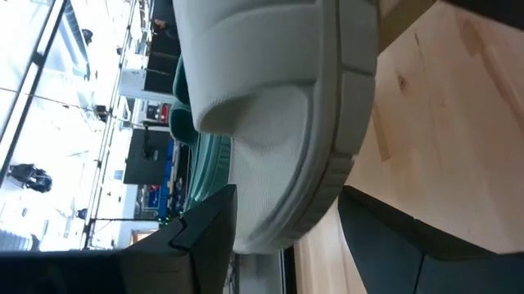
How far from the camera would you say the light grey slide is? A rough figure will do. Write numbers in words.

eight centimetres

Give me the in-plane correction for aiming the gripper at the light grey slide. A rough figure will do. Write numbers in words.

left one centimetre, up six centimetres

